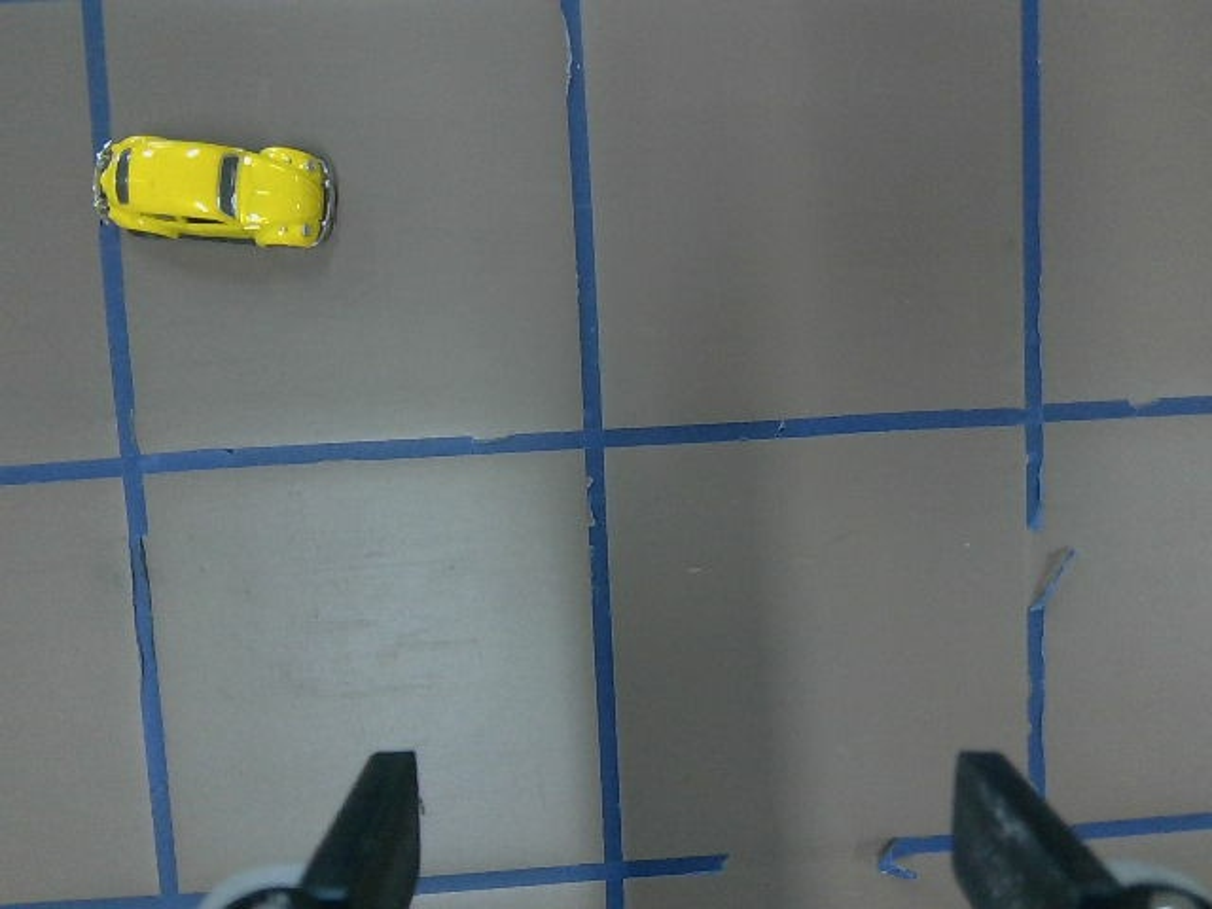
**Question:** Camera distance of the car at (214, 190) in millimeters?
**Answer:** About 425 mm.

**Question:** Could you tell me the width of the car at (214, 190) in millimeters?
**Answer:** About 46 mm.

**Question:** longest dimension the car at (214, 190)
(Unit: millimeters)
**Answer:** About 115 mm.

